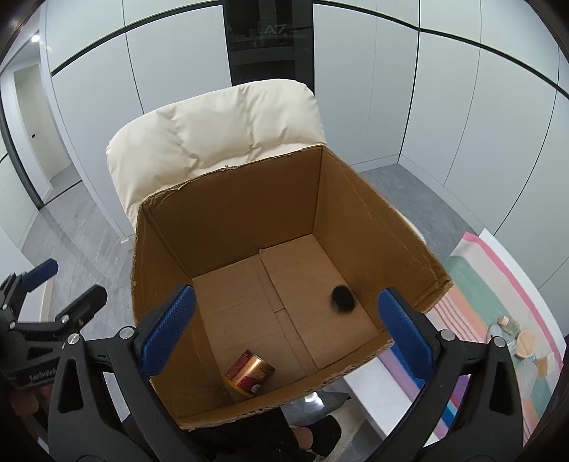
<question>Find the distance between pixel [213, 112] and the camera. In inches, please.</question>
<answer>16.5 inches</answer>
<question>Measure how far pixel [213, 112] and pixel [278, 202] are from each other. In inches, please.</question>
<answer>10.2 inches</answer>
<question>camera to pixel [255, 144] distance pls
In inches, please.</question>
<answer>19.4 inches</answer>
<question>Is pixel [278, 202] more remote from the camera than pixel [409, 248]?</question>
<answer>yes</answer>
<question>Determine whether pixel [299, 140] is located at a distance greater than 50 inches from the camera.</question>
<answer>no</answer>
